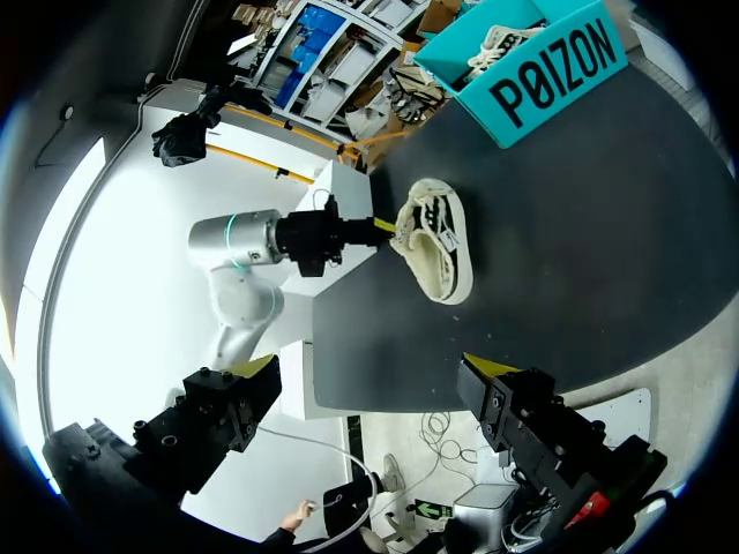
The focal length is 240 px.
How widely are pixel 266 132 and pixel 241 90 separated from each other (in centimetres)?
50.4

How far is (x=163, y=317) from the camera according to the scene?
109.7 centimetres

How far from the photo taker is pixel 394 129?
2007mm

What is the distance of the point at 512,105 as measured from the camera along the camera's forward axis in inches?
10.75

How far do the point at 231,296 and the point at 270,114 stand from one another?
2.07 m

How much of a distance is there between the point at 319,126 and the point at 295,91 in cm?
48.0

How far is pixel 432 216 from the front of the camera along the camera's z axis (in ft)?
1.25

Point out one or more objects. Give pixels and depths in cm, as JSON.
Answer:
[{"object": "shoe", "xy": [439, 247], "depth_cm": 35.9}]

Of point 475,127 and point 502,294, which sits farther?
point 475,127

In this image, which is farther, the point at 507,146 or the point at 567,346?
the point at 507,146

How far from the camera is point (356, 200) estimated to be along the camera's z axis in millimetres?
661

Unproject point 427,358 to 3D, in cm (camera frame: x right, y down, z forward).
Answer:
(10.4, 15.5, 42.2)

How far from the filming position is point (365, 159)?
238.5 centimetres

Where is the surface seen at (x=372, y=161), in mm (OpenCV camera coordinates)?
(12, -1127, 2252)

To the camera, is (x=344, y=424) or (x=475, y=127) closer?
(x=475, y=127)

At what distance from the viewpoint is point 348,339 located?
64.7cm

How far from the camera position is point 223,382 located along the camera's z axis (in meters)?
0.07

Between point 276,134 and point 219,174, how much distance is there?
682mm
